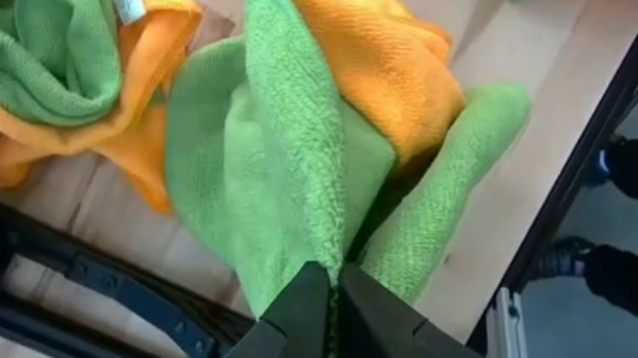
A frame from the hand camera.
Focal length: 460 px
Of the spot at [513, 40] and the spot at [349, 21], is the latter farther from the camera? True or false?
false

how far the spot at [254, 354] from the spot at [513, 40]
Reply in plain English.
Best guess: 35.8 cm.

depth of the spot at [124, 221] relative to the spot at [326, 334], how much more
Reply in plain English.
About 23.4 cm further away.

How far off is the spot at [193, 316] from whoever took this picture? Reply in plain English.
Looks like 28.1 cm.

